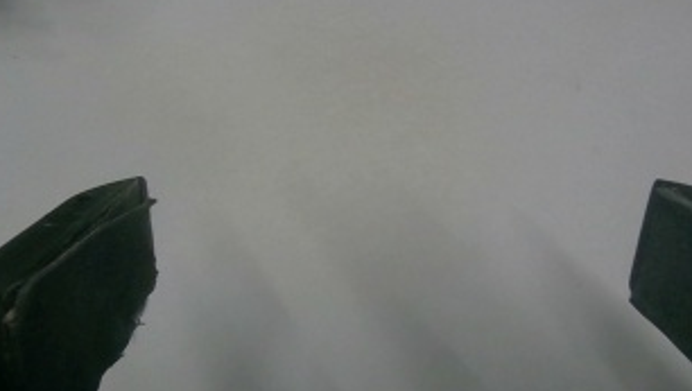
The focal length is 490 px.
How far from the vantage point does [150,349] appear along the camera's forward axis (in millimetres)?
140

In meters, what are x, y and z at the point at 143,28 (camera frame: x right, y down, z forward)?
(-0.104, -0.086, 0.245)

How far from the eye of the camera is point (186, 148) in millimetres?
190

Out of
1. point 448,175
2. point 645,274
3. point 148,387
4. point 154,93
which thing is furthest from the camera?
point 154,93

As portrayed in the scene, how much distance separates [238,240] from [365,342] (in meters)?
0.05

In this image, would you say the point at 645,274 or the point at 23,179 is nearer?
the point at 645,274

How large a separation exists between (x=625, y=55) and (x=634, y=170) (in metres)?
0.08

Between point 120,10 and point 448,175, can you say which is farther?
point 120,10

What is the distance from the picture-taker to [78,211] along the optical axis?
75mm

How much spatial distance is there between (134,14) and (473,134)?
0.19 metres

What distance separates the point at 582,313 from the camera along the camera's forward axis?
0.477ft

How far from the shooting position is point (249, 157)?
186mm

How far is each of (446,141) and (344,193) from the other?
47mm

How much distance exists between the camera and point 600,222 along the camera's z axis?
16.5 cm

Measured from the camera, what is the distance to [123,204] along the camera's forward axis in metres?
0.08

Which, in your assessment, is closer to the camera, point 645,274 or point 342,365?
point 645,274

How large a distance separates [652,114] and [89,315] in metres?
0.21

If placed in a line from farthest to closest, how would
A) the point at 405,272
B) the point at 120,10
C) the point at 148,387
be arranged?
the point at 120,10, the point at 405,272, the point at 148,387

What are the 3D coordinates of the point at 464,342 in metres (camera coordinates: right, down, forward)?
(0.033, 0.041, 0.140)

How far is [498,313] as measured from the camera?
0.15 meters

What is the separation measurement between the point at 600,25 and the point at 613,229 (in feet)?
0.42

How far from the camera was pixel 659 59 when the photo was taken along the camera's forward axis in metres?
0.22

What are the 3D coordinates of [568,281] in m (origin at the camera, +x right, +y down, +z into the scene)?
(0.068, 0.026, 0.152)
